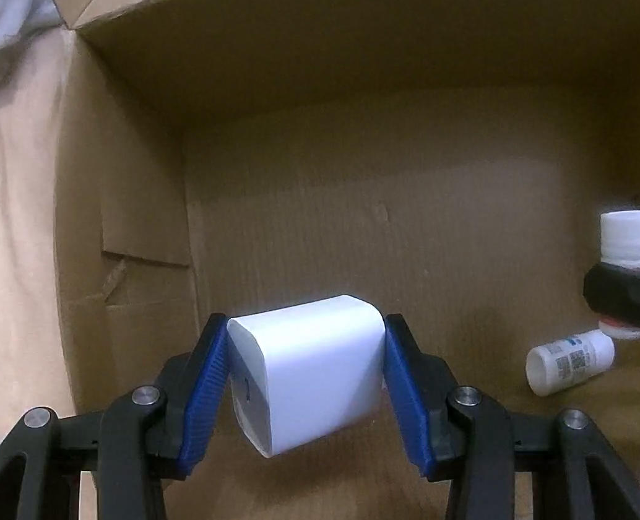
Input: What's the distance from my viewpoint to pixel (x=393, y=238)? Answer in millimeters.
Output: ~191 millimeters.
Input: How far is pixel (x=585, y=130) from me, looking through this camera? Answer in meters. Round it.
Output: ~0.19 meters.
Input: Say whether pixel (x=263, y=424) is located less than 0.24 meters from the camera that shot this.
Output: Yes.
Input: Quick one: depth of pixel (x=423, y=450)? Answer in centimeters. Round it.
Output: ~7 centimeters.
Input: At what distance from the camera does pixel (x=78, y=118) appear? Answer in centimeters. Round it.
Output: ~11 centimeters.
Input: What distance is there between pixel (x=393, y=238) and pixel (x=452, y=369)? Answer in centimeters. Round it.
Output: ~7 centimeters.
